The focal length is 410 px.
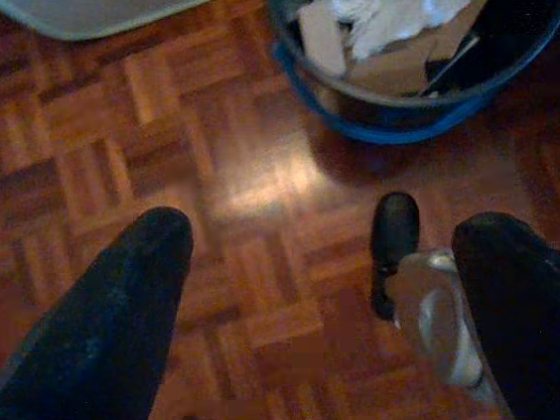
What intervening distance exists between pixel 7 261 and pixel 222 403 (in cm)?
41.8

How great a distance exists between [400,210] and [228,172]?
26.9 cm

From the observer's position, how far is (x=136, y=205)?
651 mm

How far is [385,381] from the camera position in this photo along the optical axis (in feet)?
1.970

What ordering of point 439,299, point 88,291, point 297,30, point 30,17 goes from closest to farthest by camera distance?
point 88,291, point 439,299, point 297,30, point 30,17

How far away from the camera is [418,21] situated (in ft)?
1.264

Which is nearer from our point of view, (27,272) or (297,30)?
(297,30)

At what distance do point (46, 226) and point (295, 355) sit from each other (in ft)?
1.479

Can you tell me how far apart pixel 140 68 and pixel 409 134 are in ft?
1.495

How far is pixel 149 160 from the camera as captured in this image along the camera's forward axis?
2.137ft

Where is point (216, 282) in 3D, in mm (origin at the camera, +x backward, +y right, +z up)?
(-637, -98, -114)

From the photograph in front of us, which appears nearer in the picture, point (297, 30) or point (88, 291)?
point (88, 291)

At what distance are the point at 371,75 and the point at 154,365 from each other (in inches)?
15.39

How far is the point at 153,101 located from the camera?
25.58 inches

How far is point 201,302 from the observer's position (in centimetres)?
64.0

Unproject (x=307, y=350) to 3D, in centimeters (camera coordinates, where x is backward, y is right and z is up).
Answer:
(-61.7, 4.3, -21.5)

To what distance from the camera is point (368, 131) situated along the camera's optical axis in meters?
0.403

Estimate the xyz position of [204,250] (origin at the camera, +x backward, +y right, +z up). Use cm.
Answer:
(-64.0, -11.8, -6.4)

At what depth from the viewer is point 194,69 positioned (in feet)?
2.101

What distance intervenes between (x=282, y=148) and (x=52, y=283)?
0.427 meters

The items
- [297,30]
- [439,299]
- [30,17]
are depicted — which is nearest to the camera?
[439,299]

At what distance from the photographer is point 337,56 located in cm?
39.5

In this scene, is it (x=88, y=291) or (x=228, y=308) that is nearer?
(x=88, y=291)
